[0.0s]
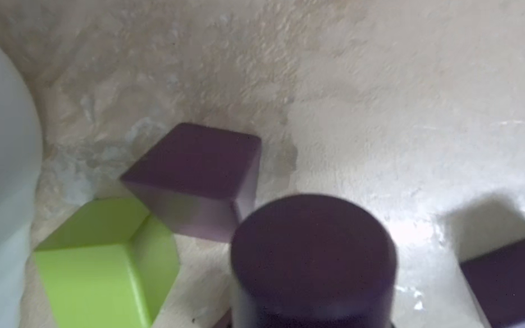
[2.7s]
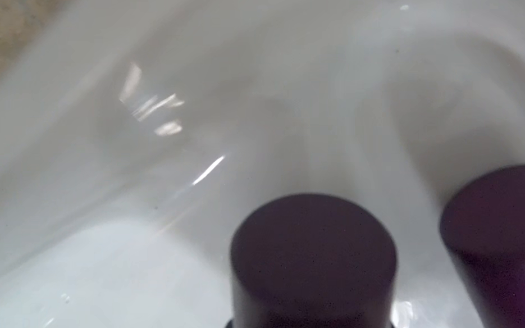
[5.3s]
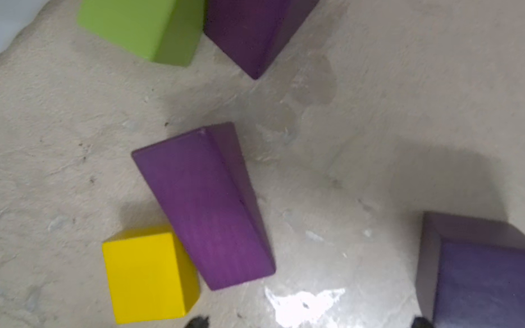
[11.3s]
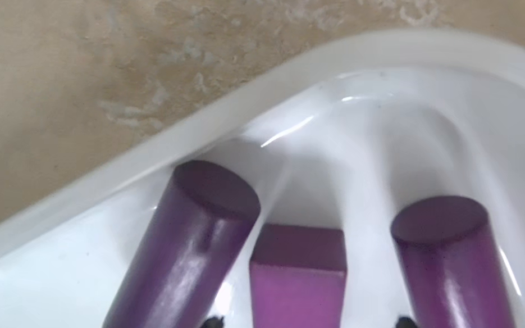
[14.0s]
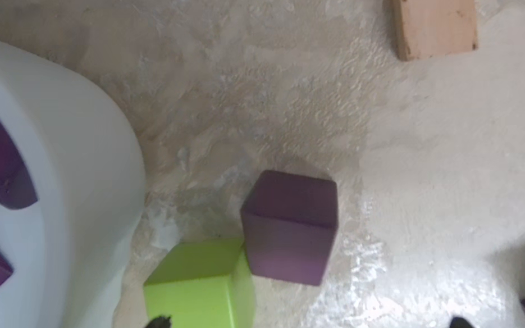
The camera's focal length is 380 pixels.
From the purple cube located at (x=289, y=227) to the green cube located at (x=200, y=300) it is 4.1 cm.
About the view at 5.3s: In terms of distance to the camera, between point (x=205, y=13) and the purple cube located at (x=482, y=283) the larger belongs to point (x=205, y=13).
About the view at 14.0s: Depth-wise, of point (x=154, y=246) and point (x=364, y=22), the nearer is point (x=364, y=22).
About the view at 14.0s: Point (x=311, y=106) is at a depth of 14.2 cm.
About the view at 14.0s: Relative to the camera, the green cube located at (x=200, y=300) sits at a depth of 13.2 cm.
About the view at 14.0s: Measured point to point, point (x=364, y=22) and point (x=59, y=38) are 11.8 cm apart.
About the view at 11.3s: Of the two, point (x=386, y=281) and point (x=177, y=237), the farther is point (x=386, y=281).
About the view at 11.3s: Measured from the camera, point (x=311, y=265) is 11.6 cm away.
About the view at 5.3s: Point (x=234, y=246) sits 14.9 cm from the camera.
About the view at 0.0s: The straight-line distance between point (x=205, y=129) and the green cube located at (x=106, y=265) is 4.7 cm.
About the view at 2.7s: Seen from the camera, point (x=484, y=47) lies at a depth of 7.6 cm.
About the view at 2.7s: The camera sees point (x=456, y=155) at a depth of 8.5 cm.
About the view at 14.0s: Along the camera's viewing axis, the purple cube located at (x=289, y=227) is 11.3 cm out.
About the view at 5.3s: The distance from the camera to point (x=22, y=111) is 17.5 cm.
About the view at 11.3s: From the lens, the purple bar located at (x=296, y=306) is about 12.2 cm away.
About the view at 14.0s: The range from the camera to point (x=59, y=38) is 15.4 cm.
